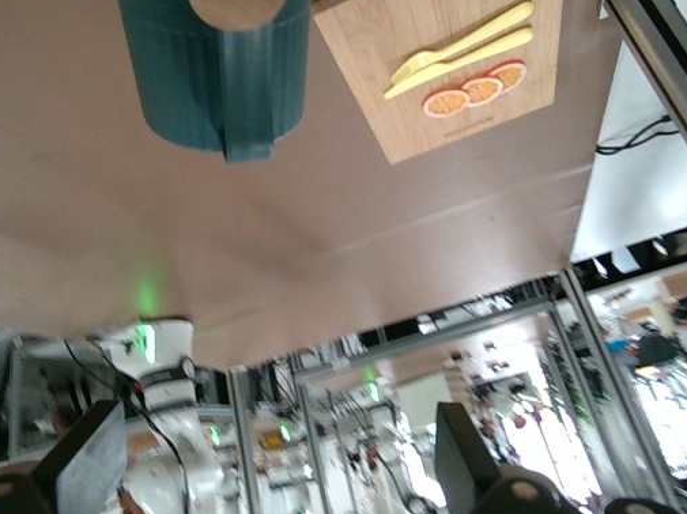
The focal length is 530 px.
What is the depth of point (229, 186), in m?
0.761
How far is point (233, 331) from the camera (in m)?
1.440
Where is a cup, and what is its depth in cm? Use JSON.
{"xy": [215, 64], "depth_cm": 15.8}
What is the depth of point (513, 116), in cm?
72.9
